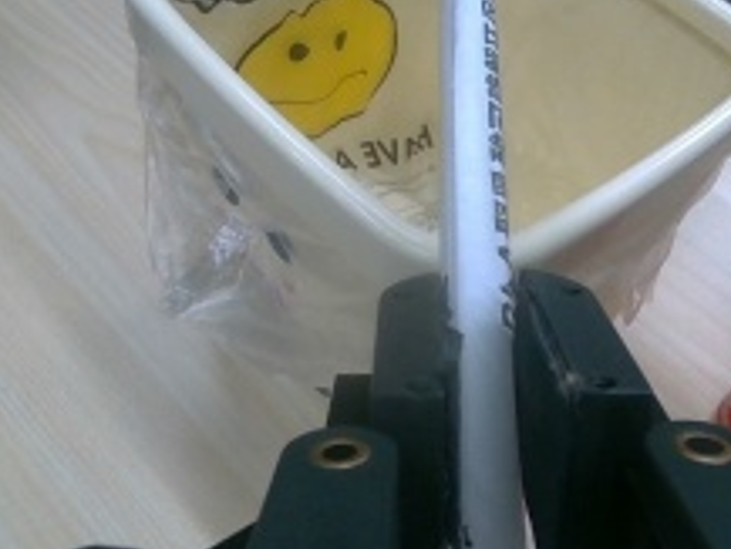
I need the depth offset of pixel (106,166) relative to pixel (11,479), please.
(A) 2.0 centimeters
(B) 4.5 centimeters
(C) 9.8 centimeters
C
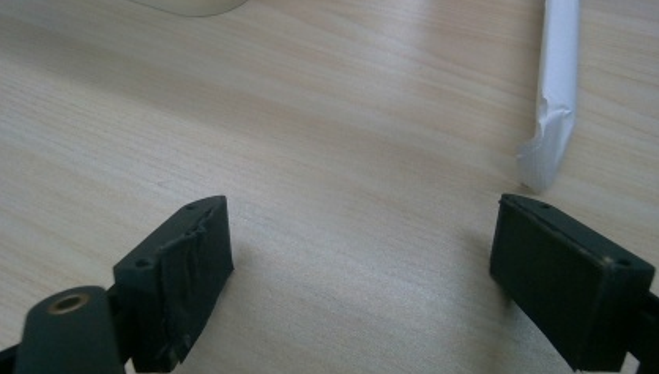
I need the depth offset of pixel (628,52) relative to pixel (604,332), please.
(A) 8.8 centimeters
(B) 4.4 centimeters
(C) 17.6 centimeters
A
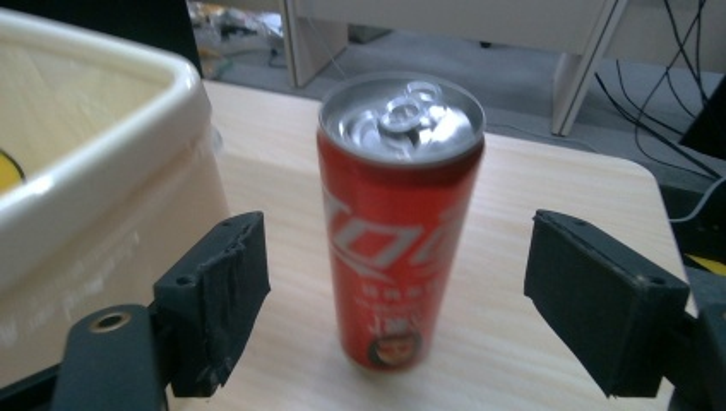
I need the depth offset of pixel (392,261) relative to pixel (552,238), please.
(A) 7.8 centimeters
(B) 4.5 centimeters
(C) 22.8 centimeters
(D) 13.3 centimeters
B
